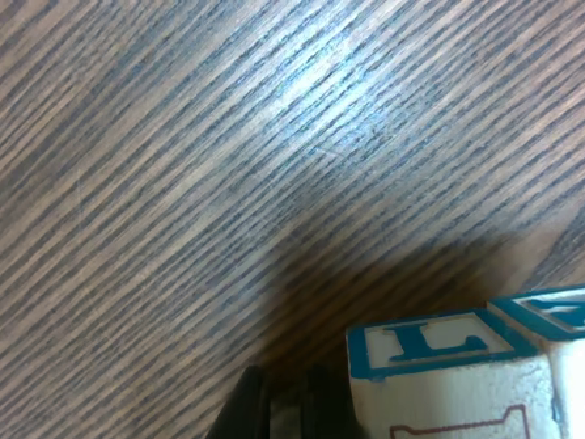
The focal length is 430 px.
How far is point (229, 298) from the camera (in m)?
0.098
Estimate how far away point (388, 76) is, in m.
0.090
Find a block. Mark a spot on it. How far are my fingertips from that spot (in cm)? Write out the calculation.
Where the fingertips would meet: at (277, 387), depth ≈ 9.5 cm
Block: at (453, 391), depth ≈ 6.6 cm
Forward = object depth - fingertip depth = 6.6 - 9.5 = -2.9 cm
Right of the fingertips ≈ 2.8 cm
Down from the fingertips ≈ -1.0 cm
Distance = √(forward² + right² + down²) = √((-2.9)² + 2.8² + (-1.0)²) = 4.2 cm
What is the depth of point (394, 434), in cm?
6.7
